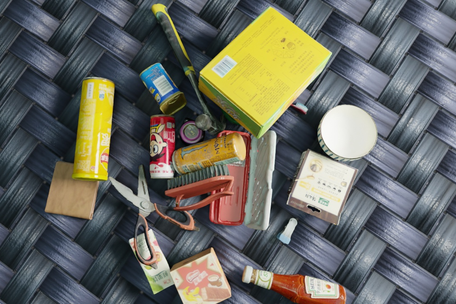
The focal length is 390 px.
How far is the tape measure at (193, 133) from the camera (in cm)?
83.5
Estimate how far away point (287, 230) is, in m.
0.808
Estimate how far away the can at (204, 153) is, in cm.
78.9
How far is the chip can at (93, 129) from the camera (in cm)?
81.8
